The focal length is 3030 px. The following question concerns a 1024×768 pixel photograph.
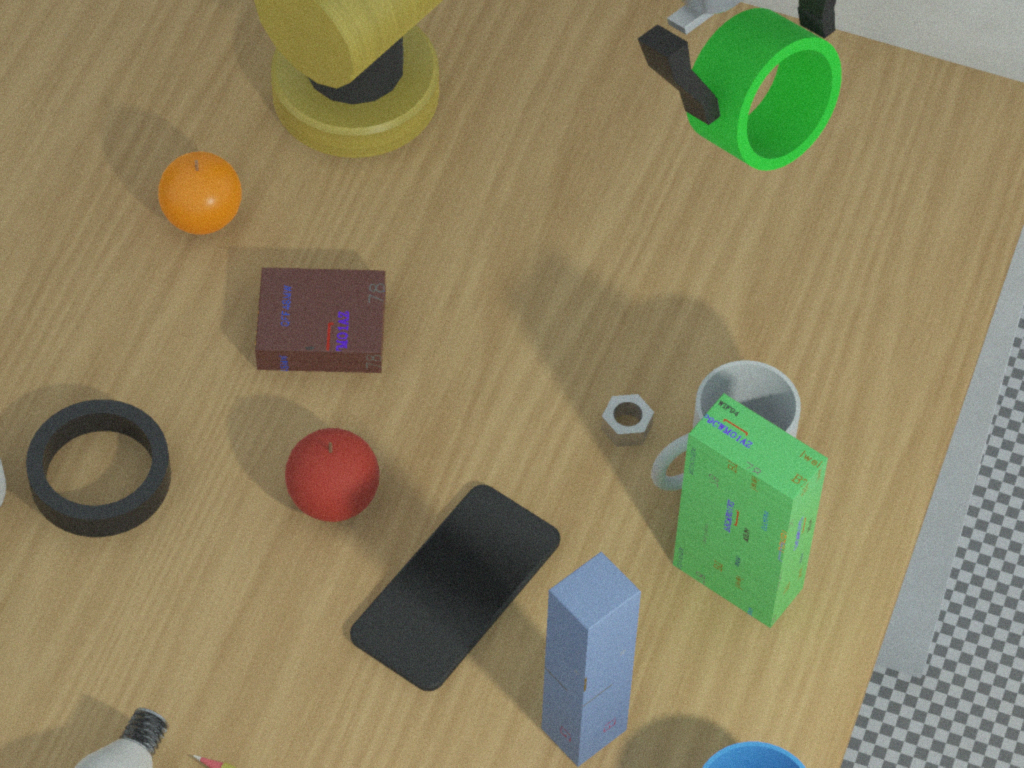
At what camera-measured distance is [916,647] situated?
3064 millimetres

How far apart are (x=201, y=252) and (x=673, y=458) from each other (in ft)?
1.33

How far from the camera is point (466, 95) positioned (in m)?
2.32

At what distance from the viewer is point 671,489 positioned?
82.42 inches

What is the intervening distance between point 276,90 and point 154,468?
1.108 ft

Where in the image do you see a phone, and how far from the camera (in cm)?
[455,587], 206.7 cm

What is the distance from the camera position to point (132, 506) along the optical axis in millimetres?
2080

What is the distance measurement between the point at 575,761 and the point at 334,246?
17.97 inches

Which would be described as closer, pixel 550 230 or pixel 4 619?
pixel 4 619

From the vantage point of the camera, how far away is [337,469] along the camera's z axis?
2059 millimetres

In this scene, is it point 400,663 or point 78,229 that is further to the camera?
point 78,229

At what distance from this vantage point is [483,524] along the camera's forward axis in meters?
2.10

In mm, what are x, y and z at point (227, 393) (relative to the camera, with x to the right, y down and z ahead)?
(-203, 7, 2162)

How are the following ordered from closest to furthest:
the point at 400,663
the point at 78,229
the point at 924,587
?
1. the point at 400,663
2. the point at 78,229
3. the point at 924,587

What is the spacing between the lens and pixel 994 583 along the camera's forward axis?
317.5 cm

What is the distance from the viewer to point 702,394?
2.07m

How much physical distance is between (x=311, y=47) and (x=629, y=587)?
54.4cm

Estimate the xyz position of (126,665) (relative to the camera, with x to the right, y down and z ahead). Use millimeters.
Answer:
(-260, 190, 2039)
